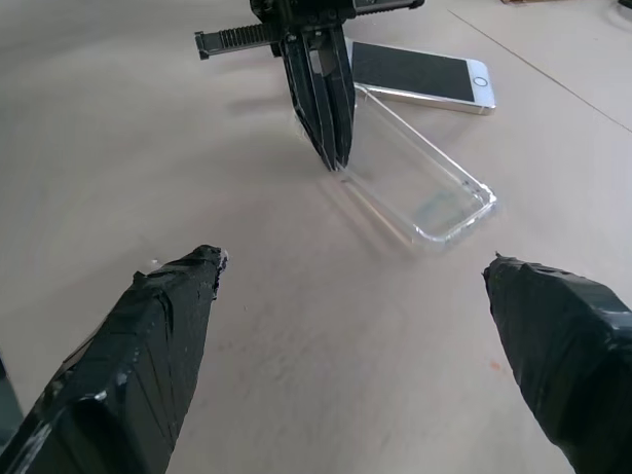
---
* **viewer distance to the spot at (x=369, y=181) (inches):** 9
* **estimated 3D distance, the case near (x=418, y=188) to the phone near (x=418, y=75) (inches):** 4
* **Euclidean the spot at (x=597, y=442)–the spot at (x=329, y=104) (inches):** 7
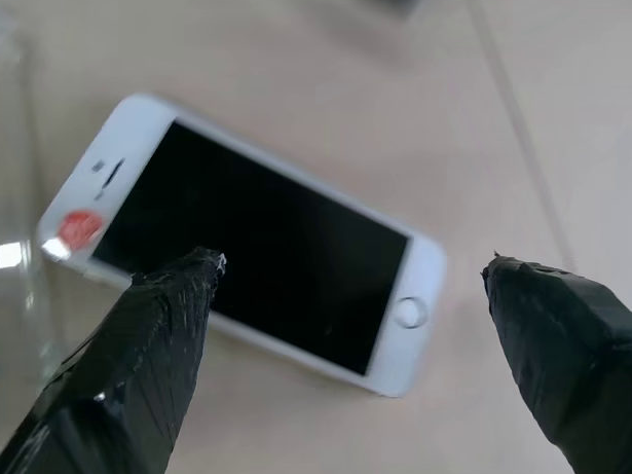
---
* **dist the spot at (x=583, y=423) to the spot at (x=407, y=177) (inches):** 4
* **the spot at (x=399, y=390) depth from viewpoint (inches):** 5
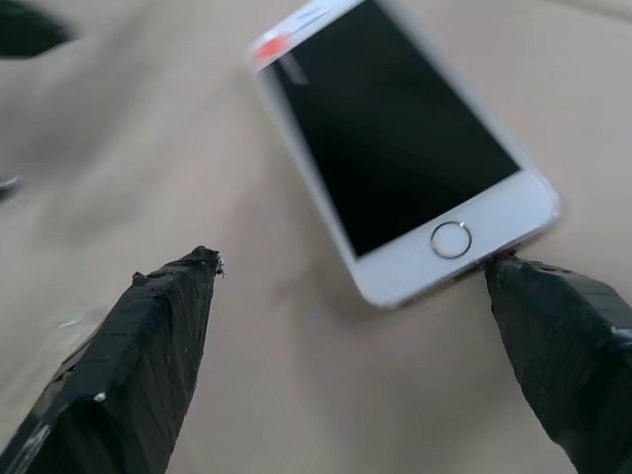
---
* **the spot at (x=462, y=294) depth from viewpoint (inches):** 4
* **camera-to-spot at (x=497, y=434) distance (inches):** 3
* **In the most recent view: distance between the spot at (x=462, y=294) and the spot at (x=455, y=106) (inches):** 2
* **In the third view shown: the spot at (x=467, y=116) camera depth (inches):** 4
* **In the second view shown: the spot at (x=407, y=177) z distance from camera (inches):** 6
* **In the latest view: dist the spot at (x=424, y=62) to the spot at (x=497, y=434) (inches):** 4
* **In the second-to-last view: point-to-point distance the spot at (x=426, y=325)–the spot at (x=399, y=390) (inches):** 1
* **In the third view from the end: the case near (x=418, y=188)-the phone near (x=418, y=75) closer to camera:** case
